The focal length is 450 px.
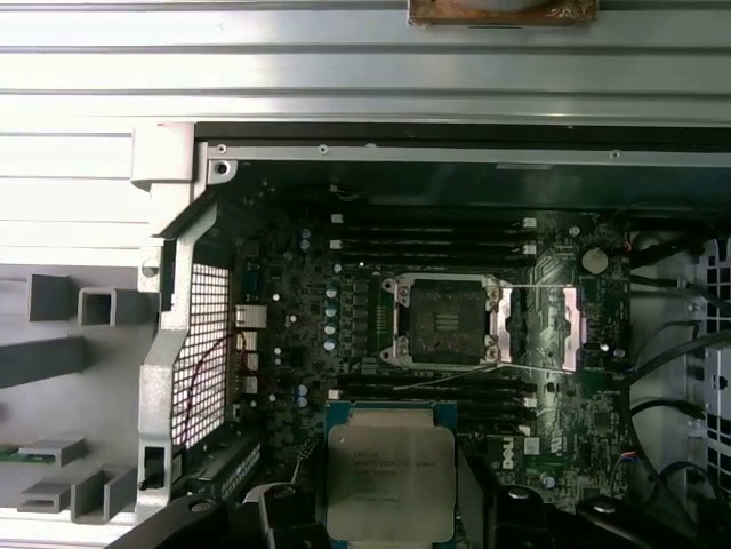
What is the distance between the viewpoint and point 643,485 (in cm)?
35.3

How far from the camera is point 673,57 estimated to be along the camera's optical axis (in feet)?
1.236

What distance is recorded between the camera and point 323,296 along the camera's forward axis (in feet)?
1.196

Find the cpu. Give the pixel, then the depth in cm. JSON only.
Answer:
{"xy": [388, 471], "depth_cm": 15.1}

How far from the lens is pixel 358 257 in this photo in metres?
0.363

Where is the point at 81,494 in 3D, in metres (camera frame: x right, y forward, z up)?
(-0.219, 0.346, -0.166)

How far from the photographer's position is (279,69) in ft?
1.290

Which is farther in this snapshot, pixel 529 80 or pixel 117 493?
pixel 529 80

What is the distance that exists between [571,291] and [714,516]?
0.551 ft

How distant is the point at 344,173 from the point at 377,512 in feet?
0.627

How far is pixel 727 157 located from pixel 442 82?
0.235 metres

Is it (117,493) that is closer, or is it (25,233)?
(117,493)

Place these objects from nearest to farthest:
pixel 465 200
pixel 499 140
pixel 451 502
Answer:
pixel 451 502, pixel 499 140, pixel 465 200

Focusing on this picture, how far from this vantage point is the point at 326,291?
0.361 m

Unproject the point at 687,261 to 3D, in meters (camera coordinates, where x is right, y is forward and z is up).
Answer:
(0.266, 0.369, 0.016)

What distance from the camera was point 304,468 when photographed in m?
0.132

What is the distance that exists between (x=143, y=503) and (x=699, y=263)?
0.425 m

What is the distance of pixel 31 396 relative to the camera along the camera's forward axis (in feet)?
1.271
